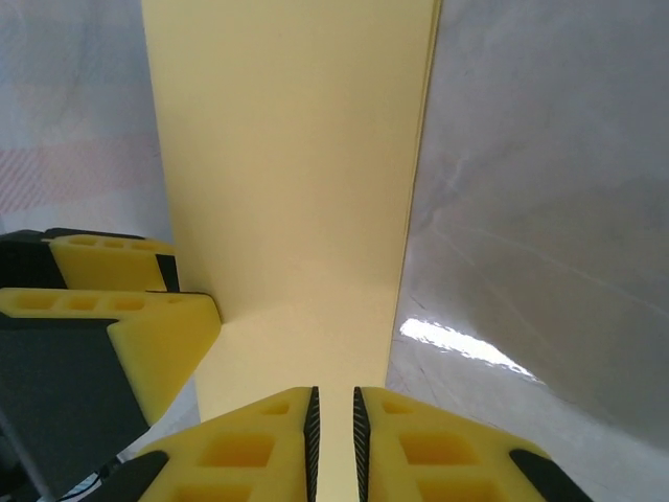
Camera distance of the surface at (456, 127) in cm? Around 8.7 centimeters
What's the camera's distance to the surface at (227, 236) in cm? Around 13.7 centimeters
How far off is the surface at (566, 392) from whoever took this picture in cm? Around 8.8 centimeters
